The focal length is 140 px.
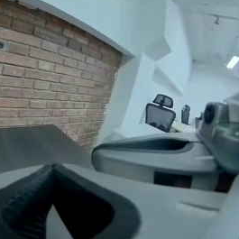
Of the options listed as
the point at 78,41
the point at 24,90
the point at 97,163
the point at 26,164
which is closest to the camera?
the point at 97,163

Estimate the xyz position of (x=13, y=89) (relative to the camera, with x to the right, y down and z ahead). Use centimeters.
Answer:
(-51.9, -14.5, 52.6)

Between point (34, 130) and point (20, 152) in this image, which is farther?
point (34, 130)

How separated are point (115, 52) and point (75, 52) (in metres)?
0.49

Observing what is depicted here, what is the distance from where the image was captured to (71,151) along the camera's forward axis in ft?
2.03

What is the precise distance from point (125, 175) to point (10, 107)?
71.4cm

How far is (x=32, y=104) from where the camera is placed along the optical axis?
0.67 m

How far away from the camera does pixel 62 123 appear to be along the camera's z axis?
94.7 cm

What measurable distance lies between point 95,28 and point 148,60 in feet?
2.58

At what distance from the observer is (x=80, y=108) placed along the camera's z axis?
105.9cm

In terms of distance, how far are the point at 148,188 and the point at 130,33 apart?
3.905ft

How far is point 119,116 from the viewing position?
1.40 m

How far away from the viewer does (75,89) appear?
923mm

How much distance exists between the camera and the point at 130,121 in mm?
1508

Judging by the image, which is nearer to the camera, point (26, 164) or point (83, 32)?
point (26, 164)

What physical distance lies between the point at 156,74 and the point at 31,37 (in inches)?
69.46

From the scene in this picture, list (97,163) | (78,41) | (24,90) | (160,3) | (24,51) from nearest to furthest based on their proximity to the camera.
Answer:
(97,163) < (24,51) < (24,90) < (78,41) < (160,3)

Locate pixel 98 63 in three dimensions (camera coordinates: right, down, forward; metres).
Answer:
(-0.140, -0.437, 1.034)

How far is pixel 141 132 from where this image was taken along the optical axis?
4.622 ft

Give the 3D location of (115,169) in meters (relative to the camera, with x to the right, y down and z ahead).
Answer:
(-0.001, 0.042, 0.118)

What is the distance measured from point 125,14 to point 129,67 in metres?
0.50

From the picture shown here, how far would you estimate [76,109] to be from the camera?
101.8cm

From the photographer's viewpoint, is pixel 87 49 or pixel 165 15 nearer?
pixel 87 49
